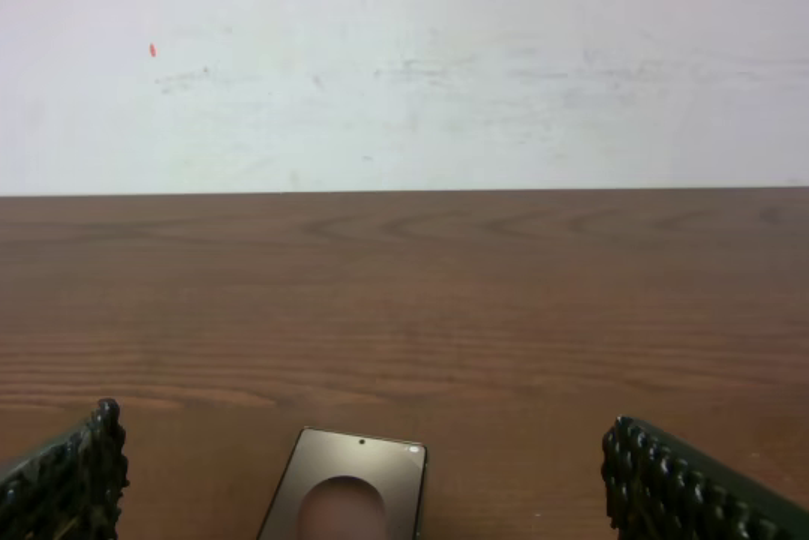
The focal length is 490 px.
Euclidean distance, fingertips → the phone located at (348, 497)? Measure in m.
0.177 meters.
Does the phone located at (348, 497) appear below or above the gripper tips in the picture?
Below.
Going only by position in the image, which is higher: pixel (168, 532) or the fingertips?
The fingertips.
